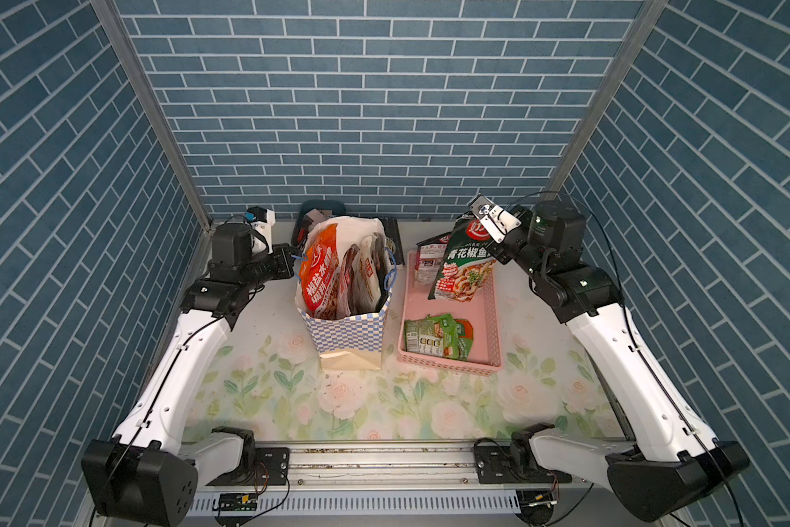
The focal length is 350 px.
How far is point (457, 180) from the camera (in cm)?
114.6
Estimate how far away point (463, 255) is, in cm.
78.1
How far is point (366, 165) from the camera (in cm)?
110.0
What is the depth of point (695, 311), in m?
0.680
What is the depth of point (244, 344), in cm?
93.3
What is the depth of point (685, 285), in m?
0.702
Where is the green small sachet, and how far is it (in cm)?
(446, 335), 90.6 cm
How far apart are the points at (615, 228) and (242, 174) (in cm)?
108.6
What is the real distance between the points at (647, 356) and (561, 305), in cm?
10.8
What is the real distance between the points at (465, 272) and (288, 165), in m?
0.645
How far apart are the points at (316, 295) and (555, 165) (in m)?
0.867
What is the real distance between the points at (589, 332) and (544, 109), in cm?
74.5
